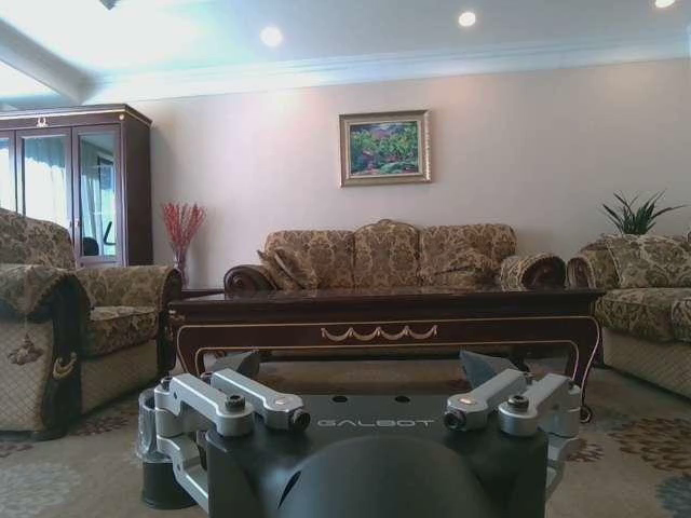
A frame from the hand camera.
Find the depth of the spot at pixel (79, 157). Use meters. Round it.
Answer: about 3.61m
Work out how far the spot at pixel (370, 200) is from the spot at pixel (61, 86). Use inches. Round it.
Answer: about 118in
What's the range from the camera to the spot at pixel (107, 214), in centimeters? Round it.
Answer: about 365cm
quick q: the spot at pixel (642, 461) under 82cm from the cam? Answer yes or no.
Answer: no
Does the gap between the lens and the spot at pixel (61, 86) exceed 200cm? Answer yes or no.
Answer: yes
